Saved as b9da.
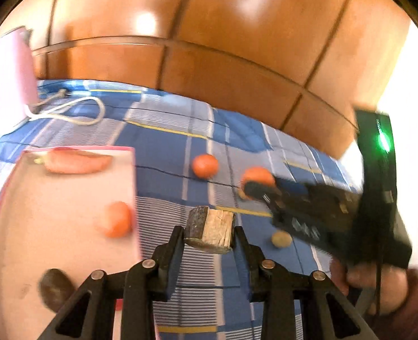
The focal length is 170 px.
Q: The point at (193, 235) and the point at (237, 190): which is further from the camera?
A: The point at (237, 190), by depth.
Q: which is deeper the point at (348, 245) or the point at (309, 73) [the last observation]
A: Probably the point at (309, 73).
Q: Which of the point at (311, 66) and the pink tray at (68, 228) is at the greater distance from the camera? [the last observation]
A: Farther: the point at (311, 66)
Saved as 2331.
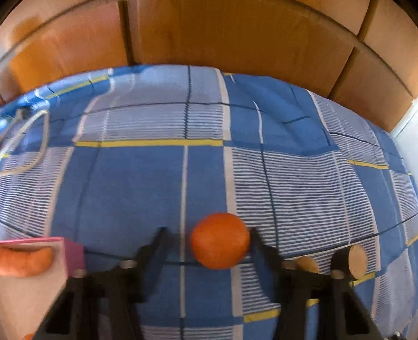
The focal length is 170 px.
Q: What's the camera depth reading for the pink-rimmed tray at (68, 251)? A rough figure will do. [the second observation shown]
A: Looks like 8 centimeters.
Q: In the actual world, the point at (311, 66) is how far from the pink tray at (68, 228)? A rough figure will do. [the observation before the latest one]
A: Close to 62 centimeters.
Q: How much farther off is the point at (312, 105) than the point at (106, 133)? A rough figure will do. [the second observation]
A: Around 6 centimeters, I think.
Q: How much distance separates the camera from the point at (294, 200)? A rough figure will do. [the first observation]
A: I'd say 12 centimeters.
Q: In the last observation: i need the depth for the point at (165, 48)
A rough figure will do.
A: Looks like 21 centimeters.
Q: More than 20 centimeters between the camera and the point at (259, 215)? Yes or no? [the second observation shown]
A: no
